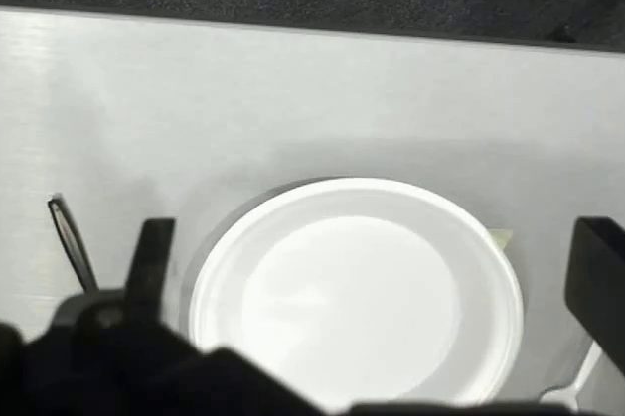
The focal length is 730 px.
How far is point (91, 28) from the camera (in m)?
0.47
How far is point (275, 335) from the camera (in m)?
0.53
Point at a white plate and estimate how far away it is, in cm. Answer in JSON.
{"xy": [357, 291], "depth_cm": 51.8}
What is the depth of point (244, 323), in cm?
52.9
